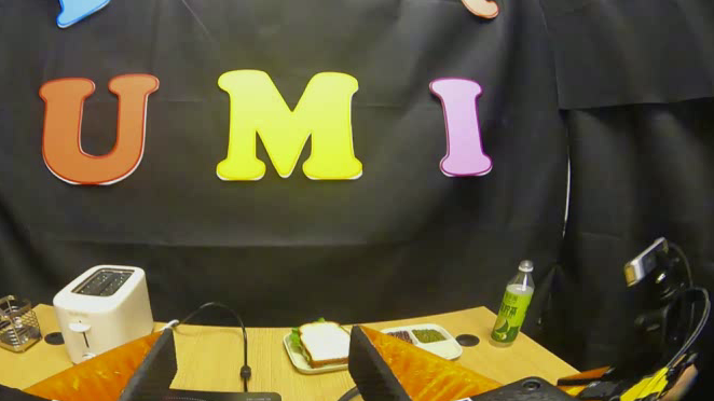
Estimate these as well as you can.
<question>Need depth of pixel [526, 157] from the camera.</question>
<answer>Approximately 92.1 cm.</answer>
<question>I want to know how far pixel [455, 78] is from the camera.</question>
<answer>Approximately 85.9 cm.</answer>
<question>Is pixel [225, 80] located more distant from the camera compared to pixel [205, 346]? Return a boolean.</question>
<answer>True</answer>
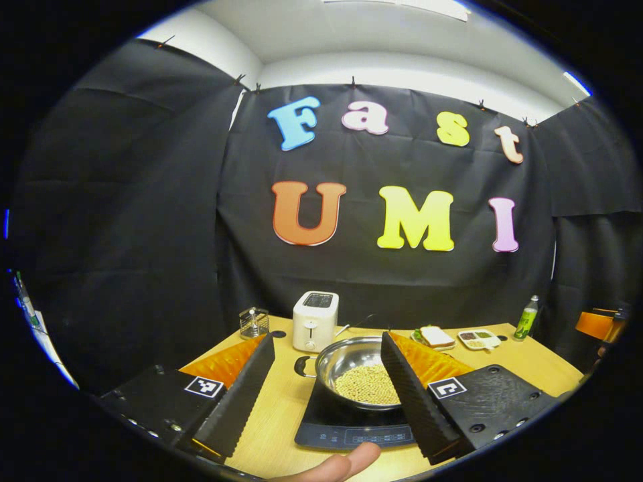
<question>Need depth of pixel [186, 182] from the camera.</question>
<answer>Approximately 71.5 cm.</answer>
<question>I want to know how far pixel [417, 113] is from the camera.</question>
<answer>Approximately 82.2 cm.</answer>
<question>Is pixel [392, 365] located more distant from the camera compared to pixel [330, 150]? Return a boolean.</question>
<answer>False</answer>
